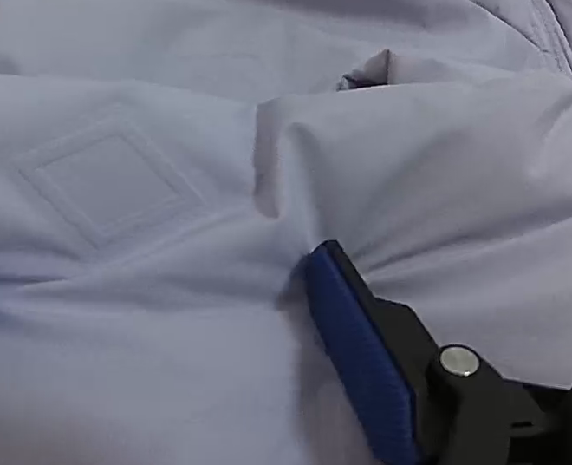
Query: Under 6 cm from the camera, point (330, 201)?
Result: nope
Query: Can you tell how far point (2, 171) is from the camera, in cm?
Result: It's roughly 10.9 cm from the lens.
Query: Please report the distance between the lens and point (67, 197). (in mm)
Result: Approximately 113 mm.
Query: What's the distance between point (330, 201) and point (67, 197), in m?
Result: ~0.062 m
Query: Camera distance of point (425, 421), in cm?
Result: Depth: 7.7 cm.
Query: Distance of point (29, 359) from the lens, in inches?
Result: That's 4.0 in.
